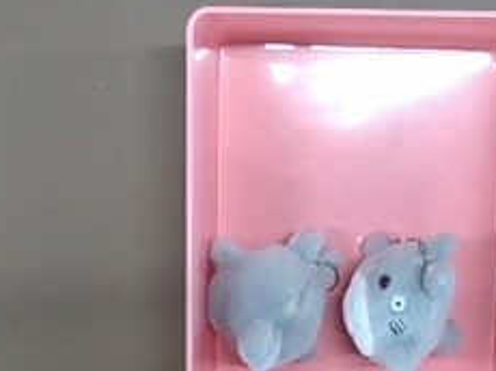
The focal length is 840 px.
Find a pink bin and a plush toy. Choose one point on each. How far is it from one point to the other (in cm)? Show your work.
Pink bin: at (348, 124), depth ≈ 62.6 cm
Plush toy: at (402, 290), depth ≈ 57.7 cm
Difference across the image ≈ 12.9 cm
Depth difference = 62.6 − 57.7 = 4.9 cm
Total distance = √(difference across the image² + depth difference²) = √(12.9² + 4.9²) = 13.8 cm
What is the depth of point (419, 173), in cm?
63.2
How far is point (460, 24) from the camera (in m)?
0.536
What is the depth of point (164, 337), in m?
0.668
